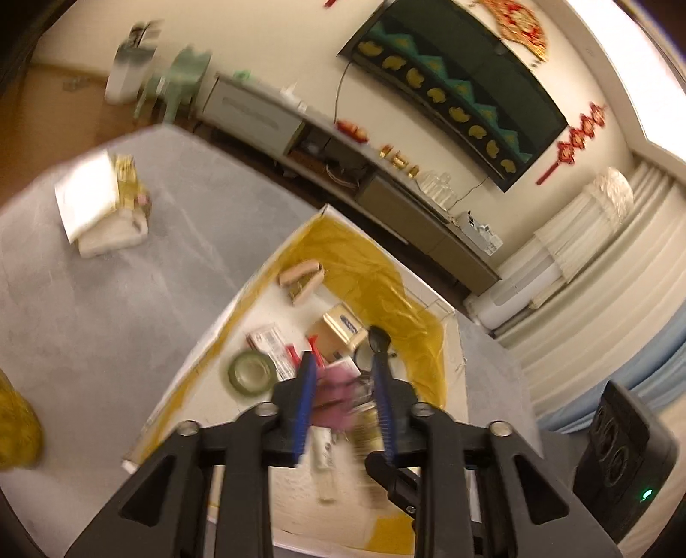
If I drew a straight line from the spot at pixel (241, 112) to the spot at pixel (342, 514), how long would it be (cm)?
164.7 cm
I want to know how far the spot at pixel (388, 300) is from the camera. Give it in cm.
35.3 cm
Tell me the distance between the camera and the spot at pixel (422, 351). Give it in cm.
34.7 cm
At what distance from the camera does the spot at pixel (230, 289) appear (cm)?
29.8 cm
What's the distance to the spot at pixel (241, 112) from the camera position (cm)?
114.5 cm
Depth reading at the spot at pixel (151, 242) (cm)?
25.9 cm
